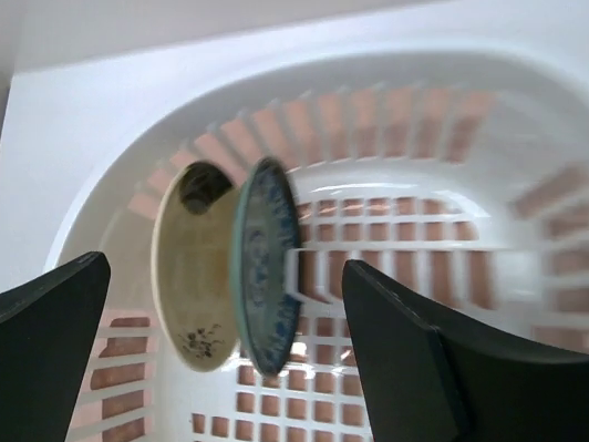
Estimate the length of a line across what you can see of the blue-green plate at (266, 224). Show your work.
True size ~ 13.8 cm
Opposite edges: (265, 158), (265, 374)
Apparent size = 374 - 158 = 216 px
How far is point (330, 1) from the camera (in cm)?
41.8
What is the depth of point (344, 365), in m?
0.346
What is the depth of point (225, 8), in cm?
43.4
